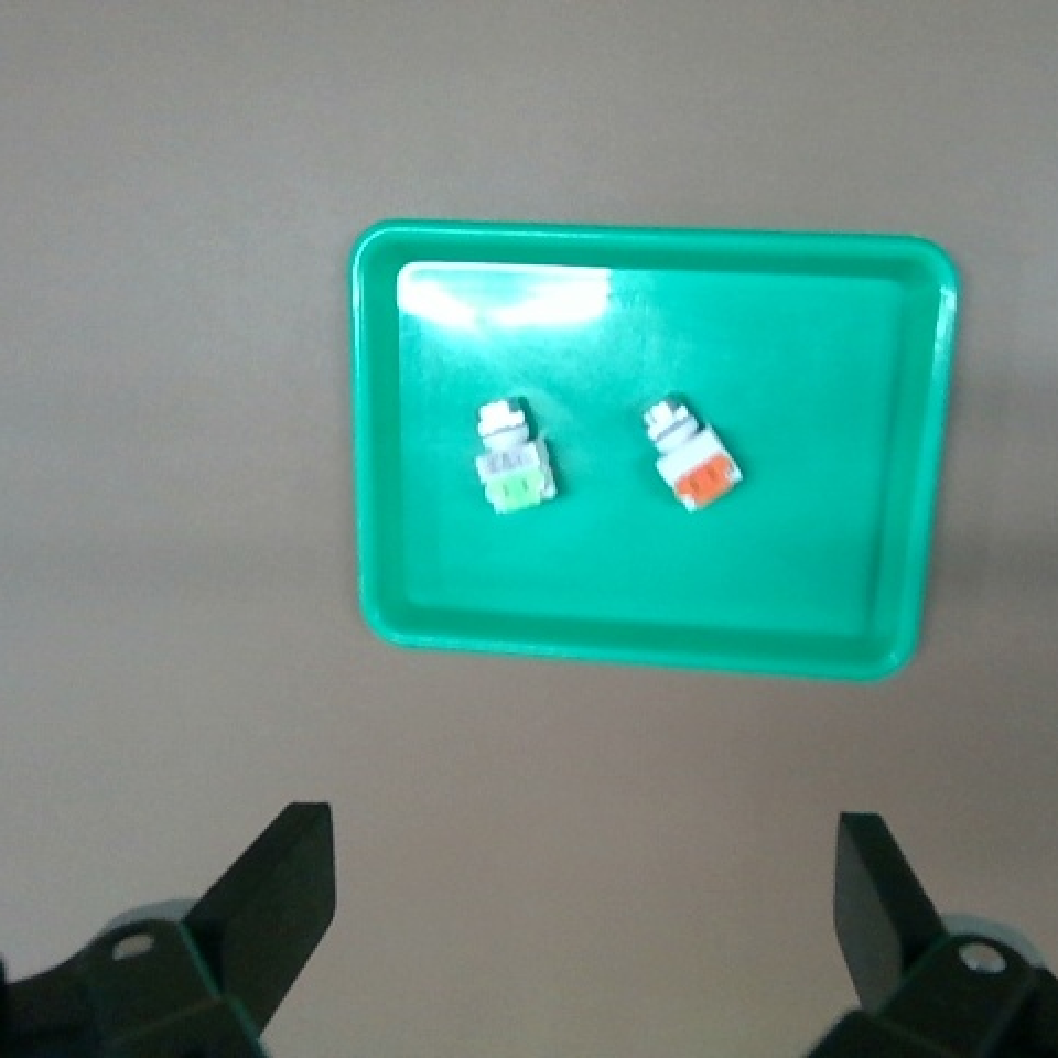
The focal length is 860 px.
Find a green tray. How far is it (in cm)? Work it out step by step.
Position in the image: (801, 342)
Edges: (356, 440), (938, 459)
Apparent size = √((938 − 356)² + (459 − 440)²) = 582 px
Real size ≈ 33.6 cm
Depth = focal length × real size ÷ apparent size = 860 × 33.6 ÷ 582 = 49.6 cm
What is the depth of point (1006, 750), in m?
0.541
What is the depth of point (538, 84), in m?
0.470
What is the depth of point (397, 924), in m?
0.606
